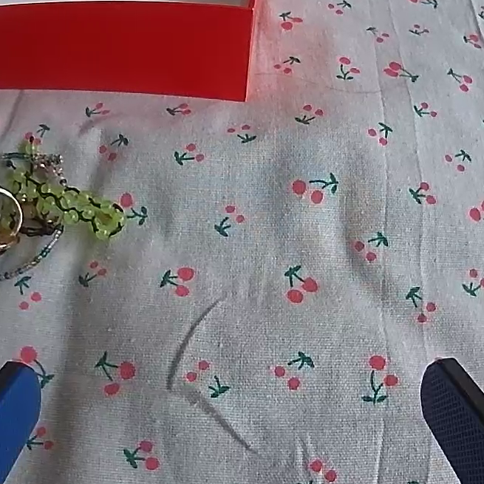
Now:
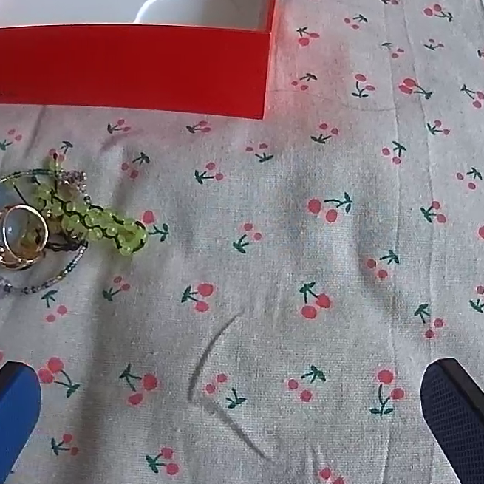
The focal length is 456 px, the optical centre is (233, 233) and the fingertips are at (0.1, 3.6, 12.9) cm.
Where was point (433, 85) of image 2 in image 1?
[419, 69]
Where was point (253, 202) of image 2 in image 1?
[235, 183]
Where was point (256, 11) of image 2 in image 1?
out of view
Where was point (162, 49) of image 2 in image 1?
[143, 26]
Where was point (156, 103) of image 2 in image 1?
[136, 86]
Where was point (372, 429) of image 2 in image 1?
[365, 418]
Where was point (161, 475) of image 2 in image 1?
[140, 470]
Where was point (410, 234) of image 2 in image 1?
[399, 215]
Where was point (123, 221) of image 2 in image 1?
[100, 204]
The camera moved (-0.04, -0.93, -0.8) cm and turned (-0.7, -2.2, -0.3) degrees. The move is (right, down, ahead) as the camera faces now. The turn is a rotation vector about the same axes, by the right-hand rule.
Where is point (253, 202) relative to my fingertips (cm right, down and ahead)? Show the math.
Match in image 1: (235, 183)
Lens distortion: small
Corrected for the turn = (235, 183) rotated by (0.7, 2.2, 0.3) degrees = (253, 177)
Shift in y = 177 - 202 = -25 px
Pixels from centre = 177 - 233 = -56 px
Depth = (focal length × move down - pixels from centre × move ahead) / shift = (456 × (-0.93) - (-56) × (-0.8)) / (-25) = (-424.08 - 44.8) / (-25) = -468.88 / (-25) = 18.8 cm
Right of the camera = (x - centre x) × depth / focal length = (253 - 233) × 18.8 / 456 = 0.8 cm
Down from the camera = (y - centre y) × depth / focal length = (202 - 233) × 18.8 / 456 = -1.3 cm
Offset = (right, down, depth) - fingertips = (0.8, -1.3, 18.8) - (0.1, 3.6, 12.9) = (0.7, -4.9, 5.9) cm
Would closing now pinch that exact spot? no
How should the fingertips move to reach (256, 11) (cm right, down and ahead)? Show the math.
Match in image 1: out of view, so can't triangulate
Depth ≈ 19.1 cm
Right of the camera ≈ 1.1 cm
Down from the camera ≈ -10.2 cm
Offset = (right, down, depth) - fingertips = (1.1, -10.2, 19.1) - (0.1, 3.6, 12.9) = (1.0, -13.8, 6.2) cm
Would closing now pinch that exact spot? no
